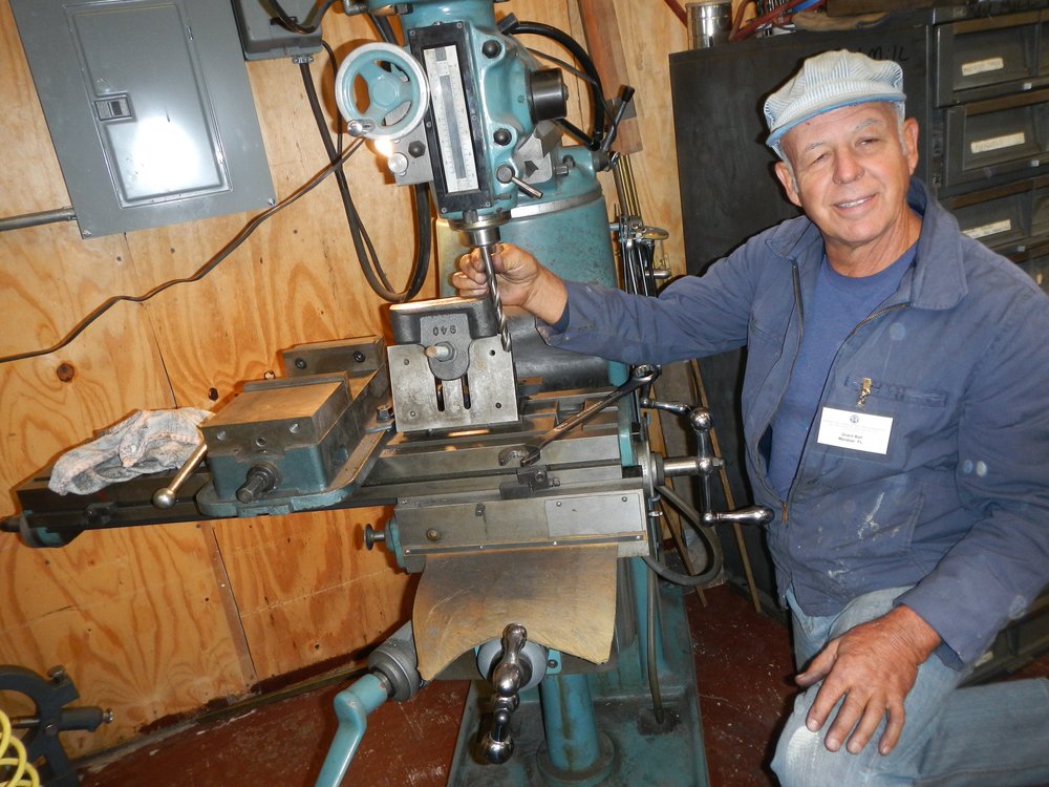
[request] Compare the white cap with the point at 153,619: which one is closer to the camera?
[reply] The white cap.
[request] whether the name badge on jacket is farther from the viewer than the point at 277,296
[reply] Nope.
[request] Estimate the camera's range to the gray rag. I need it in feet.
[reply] Roughly 5.2 feet.
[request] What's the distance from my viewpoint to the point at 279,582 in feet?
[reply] Roughly 7.7 feet.
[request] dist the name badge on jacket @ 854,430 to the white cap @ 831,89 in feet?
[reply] Roughly 1.6 feet.
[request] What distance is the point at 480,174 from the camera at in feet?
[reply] Roughly 4.6 feet.
